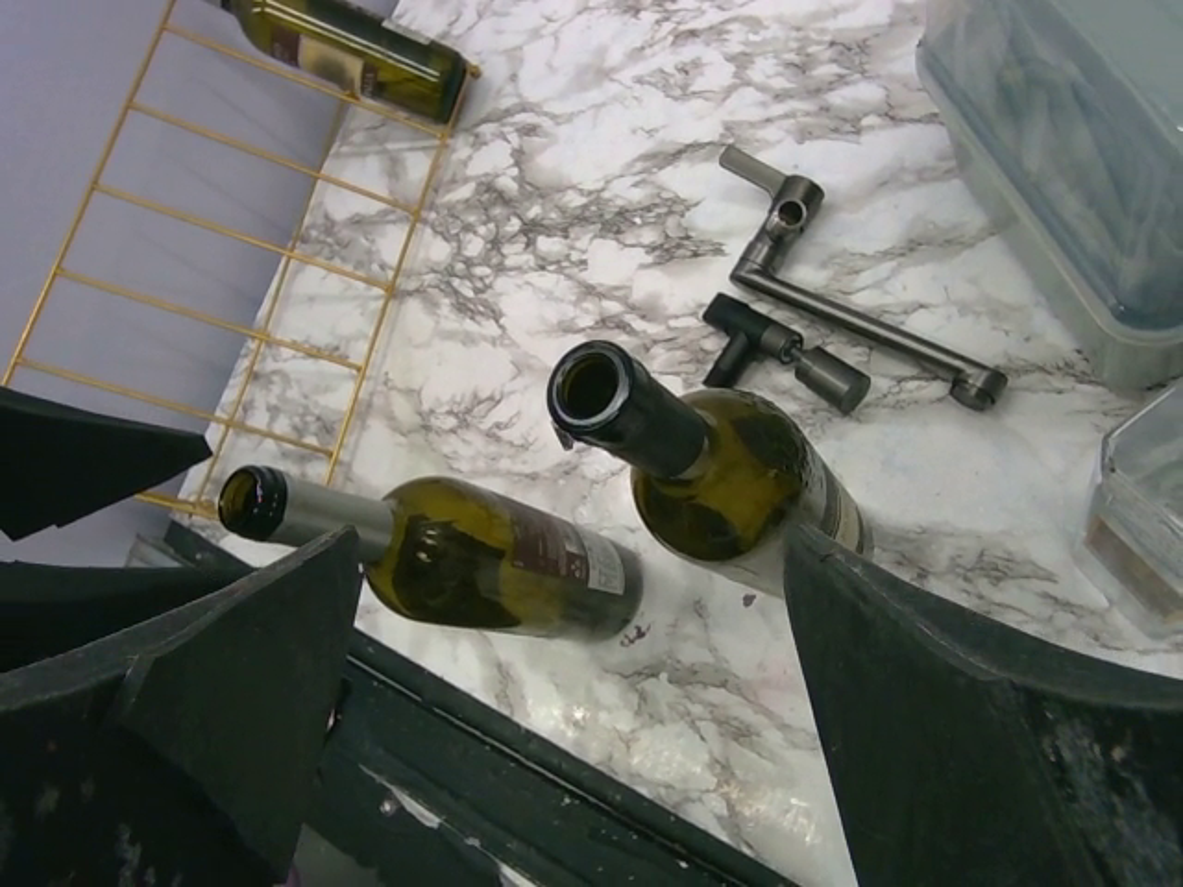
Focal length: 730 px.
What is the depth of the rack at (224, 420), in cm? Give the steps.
Real size ≈ 31.5 cm
Edges: (73, 219), (383, 326)
Apparent size = √((383 − 73)² + (326 − 219)²) = 328 px
Depth = focal length × real size ÷ apparent size = 730 × 31.5 ÷ 328 = 70.1 cm
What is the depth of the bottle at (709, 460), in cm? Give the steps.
Real size ≈ 6.8 cm
Edges: (645, 524), (768, 403)
Apparent size = √((768 − 645)² + (524 − 403)²) = 173 px
Depth = focal length × real size ÷ apparent size = 730 × 6.8 ÷ 173 = 28.7 cm
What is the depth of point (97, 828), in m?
0.072
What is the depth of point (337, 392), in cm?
71.9
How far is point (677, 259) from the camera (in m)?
0.566
